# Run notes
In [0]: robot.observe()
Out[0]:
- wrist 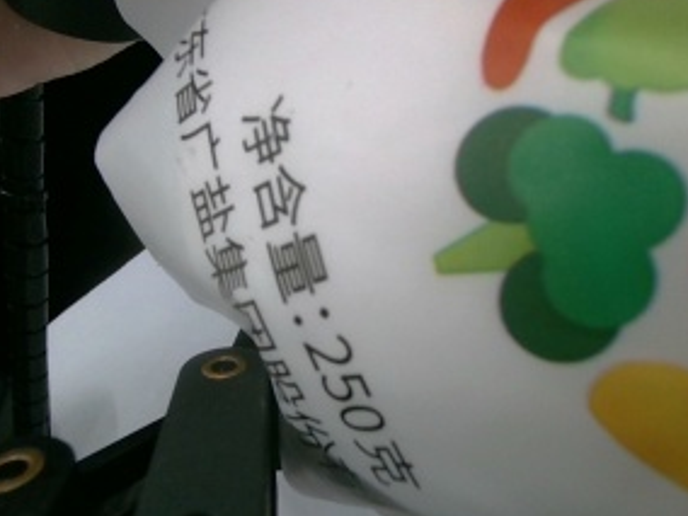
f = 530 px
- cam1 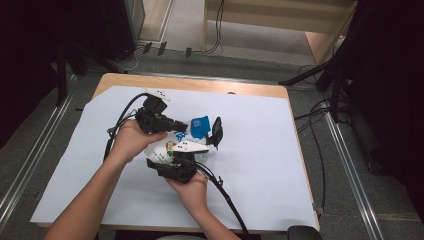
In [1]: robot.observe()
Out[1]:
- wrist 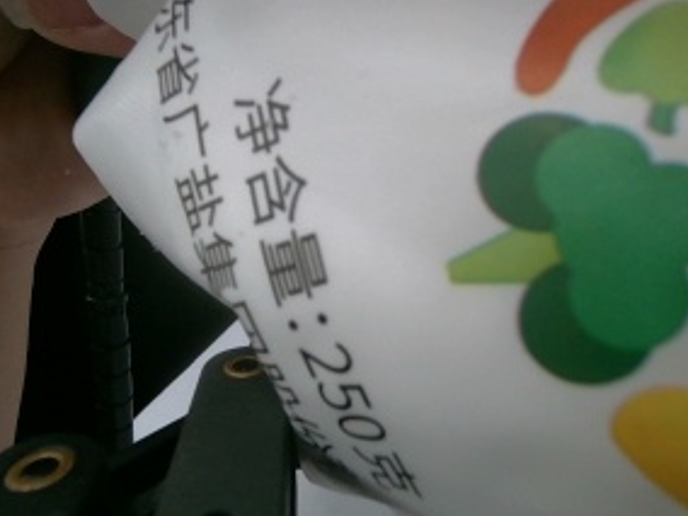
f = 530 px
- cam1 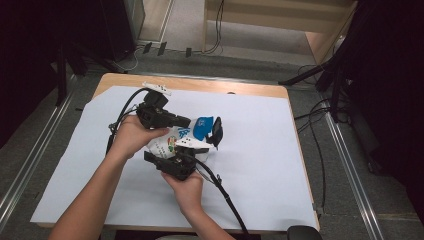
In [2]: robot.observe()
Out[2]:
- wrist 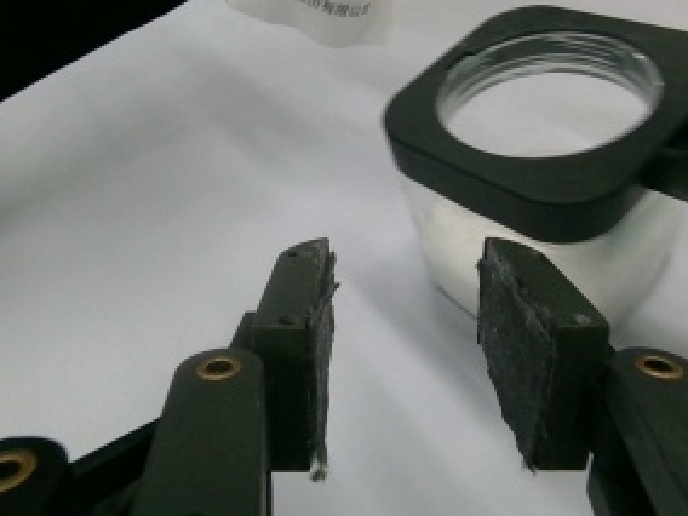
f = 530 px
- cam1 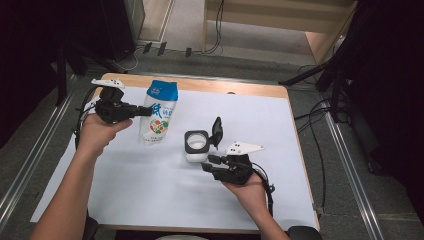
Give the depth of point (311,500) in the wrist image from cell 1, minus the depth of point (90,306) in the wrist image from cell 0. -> -0.130 meters
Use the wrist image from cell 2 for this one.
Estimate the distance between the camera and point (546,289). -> around 0.081 meters
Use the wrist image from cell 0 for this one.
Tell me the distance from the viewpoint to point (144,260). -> around 0.368 meters
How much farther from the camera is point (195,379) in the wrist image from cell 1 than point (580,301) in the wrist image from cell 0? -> 0.323 meters
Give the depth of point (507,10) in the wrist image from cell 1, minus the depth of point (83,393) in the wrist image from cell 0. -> -0.237 meters
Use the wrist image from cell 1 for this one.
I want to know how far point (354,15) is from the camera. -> around 0.056 meters
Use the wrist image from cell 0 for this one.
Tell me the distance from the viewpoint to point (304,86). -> around 0.066 meters
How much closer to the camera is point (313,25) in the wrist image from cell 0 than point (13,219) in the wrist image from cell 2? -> 0.257 meters
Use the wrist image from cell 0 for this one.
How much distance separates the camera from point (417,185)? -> around 0.058 meters
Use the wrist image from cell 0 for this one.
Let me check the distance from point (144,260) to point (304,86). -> around 0.330 meters
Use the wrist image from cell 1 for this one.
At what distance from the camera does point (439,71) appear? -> around 0.052 meters
